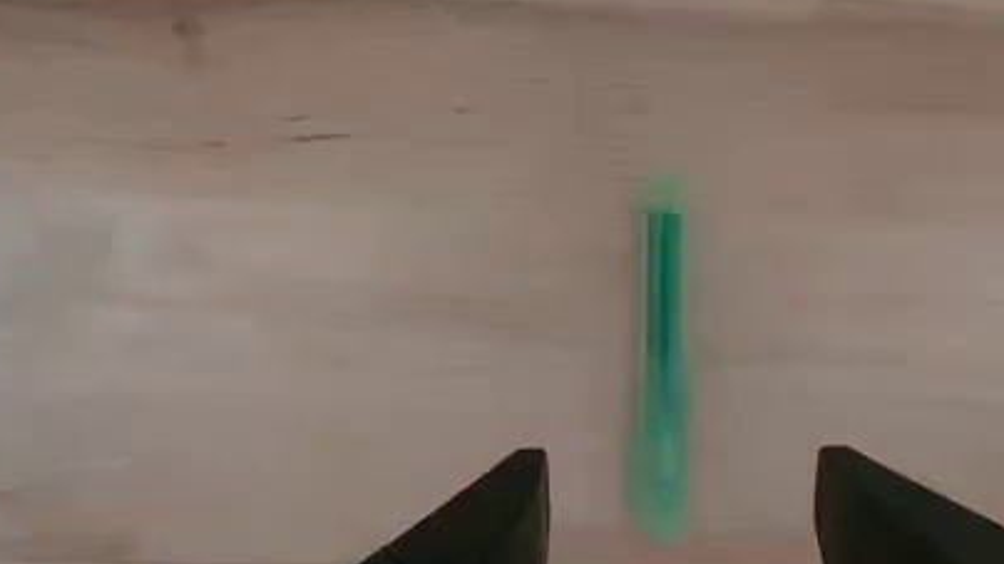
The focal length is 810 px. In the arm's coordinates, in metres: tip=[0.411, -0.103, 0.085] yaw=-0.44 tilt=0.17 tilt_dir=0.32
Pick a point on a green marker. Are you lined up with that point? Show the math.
Green marker: pixel (659, 368)
Where the gripper would land: (613, 343)
Error right in the picture ≈ 0.012 m
Error up in the picture ≈ -0.007 m
Picture right, in the arm's axes = (cos(yaw), sin(yaw)) = (cos(-0.44), sin(-0.44)) = (0.905, -0.426)
Picture up, in the arm's axes = (-sin(yaw), cos(yaw)) = (0.426, 0.905)
Move = error right * picture right + error up * picture up = 0.012 * (0.905, -0.426) + (-0.007) * (0.426, 0.905) = (0.008, -0.011) m
New position = tip + move = (0.411, -0.103) + (0.008, -0.011) = (0.419, -0.114) m
Distance to move = sqrt(0.008^2 + (-0.011)^2) = 0.014 m
Lined up (within 0.02 m)? 0.014 < 0.02, so yes
